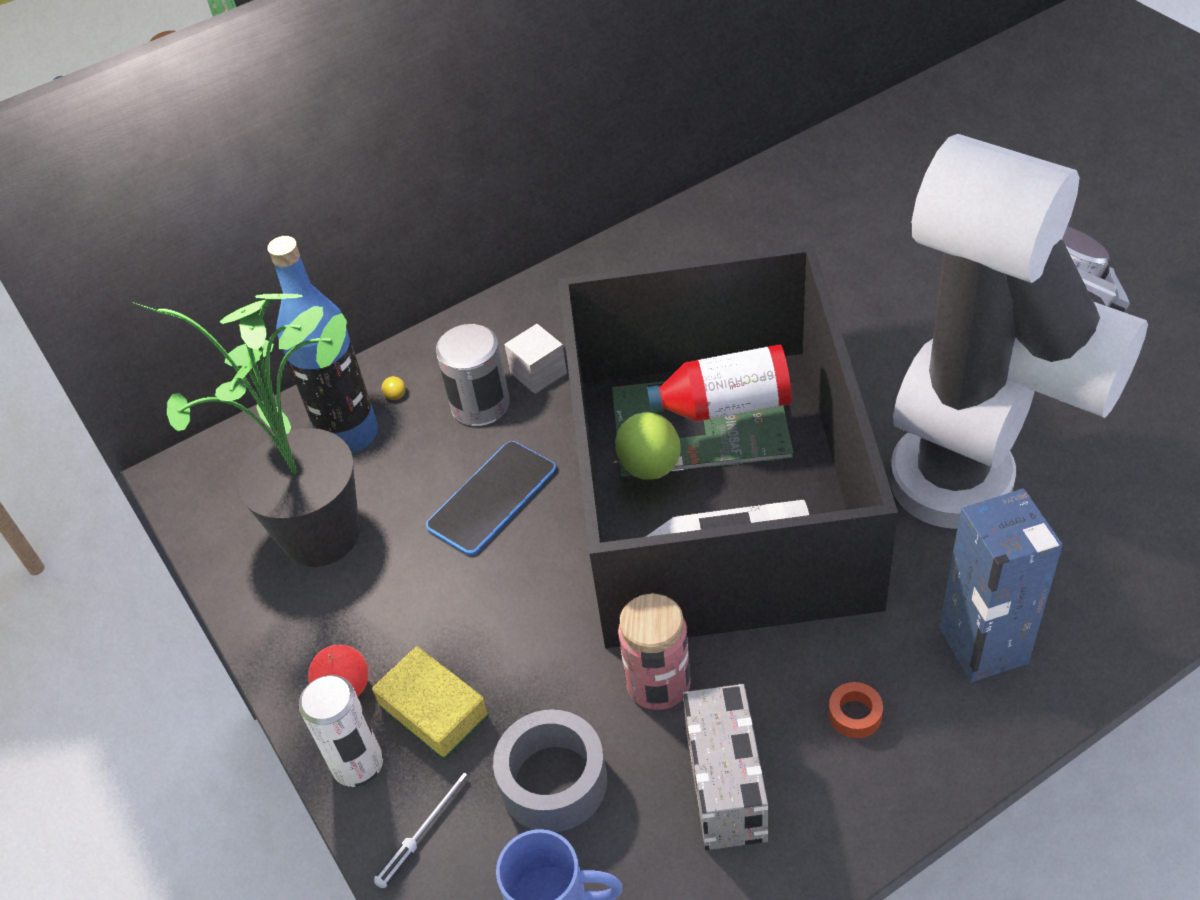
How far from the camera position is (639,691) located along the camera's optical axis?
1.33 metres

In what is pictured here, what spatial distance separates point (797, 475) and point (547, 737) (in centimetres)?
43.5

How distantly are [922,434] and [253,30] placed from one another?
2.700 feet

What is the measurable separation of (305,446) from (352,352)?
13.3 centimetres

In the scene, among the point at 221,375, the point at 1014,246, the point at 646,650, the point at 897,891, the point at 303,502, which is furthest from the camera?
the point at 897,891

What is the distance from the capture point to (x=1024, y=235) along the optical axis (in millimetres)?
1144

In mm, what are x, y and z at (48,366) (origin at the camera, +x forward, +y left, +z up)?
(2700, 1122, 170)

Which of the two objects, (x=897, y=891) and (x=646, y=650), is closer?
(x=646, y=650)

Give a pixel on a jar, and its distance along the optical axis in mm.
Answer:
[654,651], 1269 mm

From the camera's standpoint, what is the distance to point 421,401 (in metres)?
1.67

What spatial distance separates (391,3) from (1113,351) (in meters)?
0.85

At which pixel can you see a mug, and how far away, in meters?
(548,870), 1.249 meters

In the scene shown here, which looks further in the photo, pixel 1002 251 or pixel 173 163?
pixel 173 163

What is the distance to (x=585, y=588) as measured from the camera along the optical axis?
1.46 metres

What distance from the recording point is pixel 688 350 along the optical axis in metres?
1.64

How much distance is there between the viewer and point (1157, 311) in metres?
1.66

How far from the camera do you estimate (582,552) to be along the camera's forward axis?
149.3 cm

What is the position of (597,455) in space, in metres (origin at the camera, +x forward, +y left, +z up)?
(1.581, 0.003, -0.007)

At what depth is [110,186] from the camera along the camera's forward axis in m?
1.41
